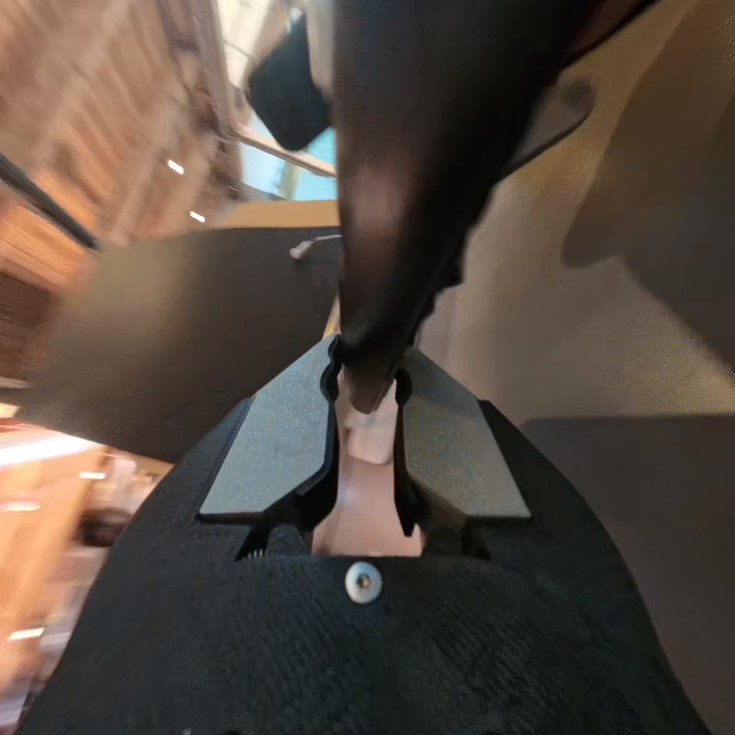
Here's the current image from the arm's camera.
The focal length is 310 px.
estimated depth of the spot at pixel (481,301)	250 mm
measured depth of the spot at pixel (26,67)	2414 mm
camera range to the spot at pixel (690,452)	101 mm
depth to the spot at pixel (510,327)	206 mm
